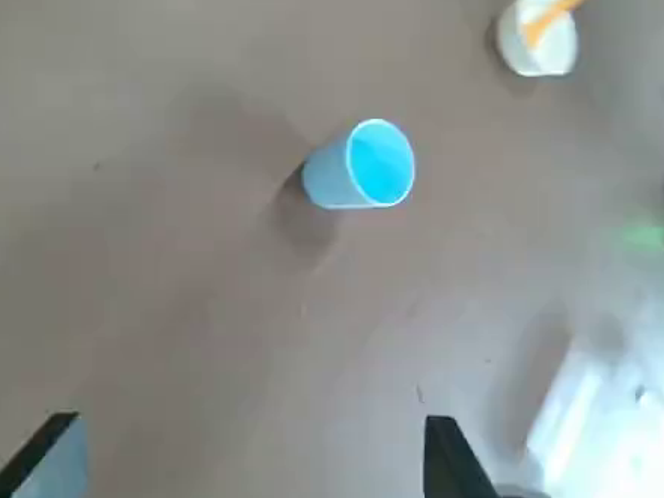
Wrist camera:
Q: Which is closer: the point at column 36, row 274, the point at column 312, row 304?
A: The point at column 36, row 274
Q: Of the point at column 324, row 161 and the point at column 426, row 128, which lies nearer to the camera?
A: The point at column 324, row 161
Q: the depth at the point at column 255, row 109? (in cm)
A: Approx. 53.3 cm
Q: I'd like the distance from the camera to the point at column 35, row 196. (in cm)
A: Approx. 41.2 cm
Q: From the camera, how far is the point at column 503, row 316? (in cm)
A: Approx. 72.7 cm
